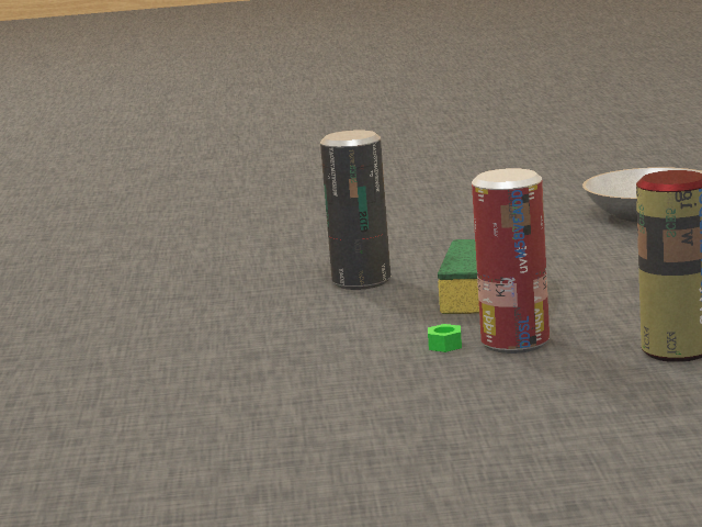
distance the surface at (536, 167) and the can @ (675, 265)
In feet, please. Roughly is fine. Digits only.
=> 2
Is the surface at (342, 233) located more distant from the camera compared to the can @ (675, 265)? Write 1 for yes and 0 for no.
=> 1
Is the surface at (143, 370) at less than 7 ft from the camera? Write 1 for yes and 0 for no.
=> 1
